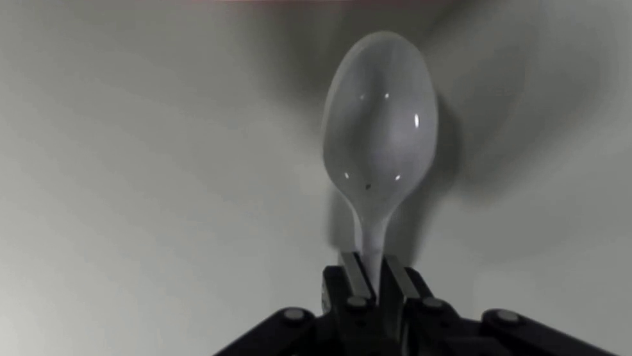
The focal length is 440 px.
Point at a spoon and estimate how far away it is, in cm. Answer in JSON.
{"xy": [382, 122], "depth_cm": 15.3}
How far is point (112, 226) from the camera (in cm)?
19.6
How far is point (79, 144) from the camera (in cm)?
18.9
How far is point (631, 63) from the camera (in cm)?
13.8
